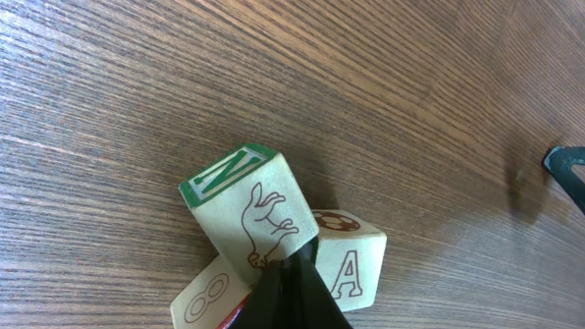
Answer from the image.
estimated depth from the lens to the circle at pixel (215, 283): 10.7 cm
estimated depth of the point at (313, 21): 11.9 cm
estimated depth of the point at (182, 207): 11.0 cm
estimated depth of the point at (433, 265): 17.9 cm
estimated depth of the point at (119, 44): 9.3 cm
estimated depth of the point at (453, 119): 16.4 cm
